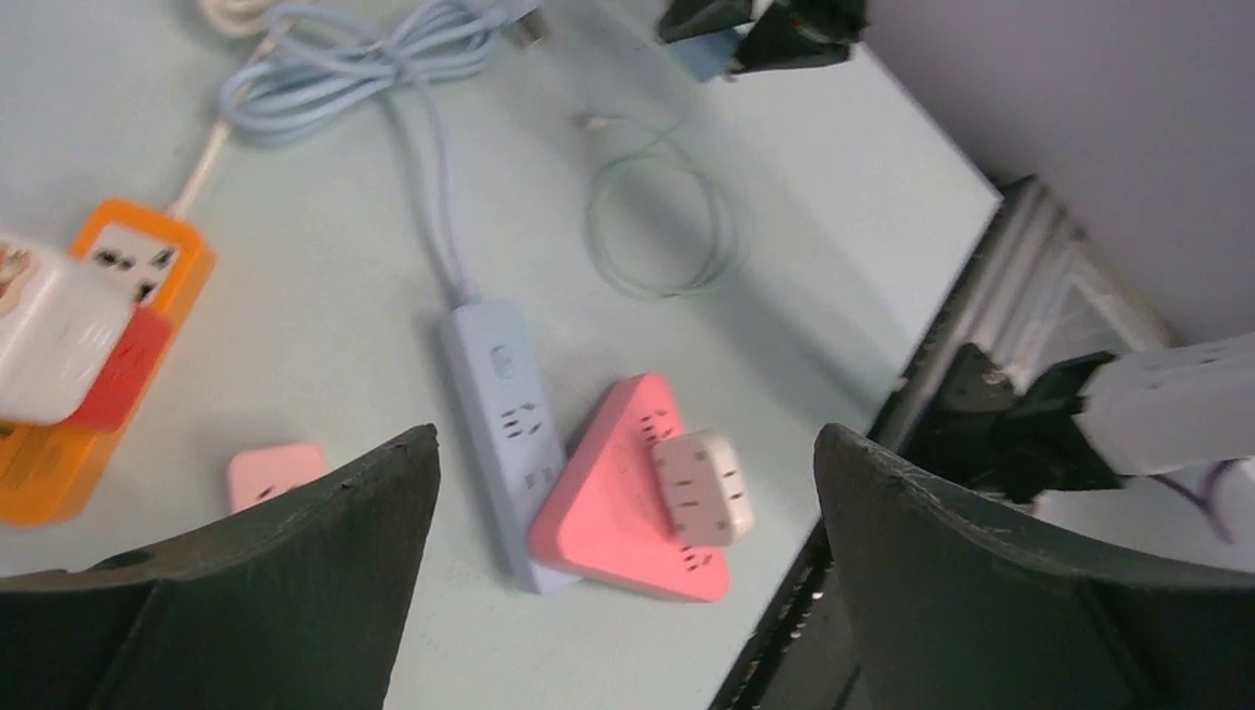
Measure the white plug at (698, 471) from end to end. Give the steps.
Actual size: about 6.5 cm
Edges: (687, 433), (719, 544)
Apparent size = sqrt((719 - 687)^2 + (544 - 433)^2) = 116 px
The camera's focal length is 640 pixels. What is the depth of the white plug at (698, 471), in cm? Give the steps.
Distance from the camera = focal length * actual size / apparent size = 640 * 6.5 / 116 = 35.9 cm
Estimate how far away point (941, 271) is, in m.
0.571
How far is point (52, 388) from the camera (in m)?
0.222
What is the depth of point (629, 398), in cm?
40.0
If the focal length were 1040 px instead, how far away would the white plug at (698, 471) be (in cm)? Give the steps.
Distance from the camera = focal length * actual size / apparent size = 1040 * 6.5 / 116 = 58.3 cm
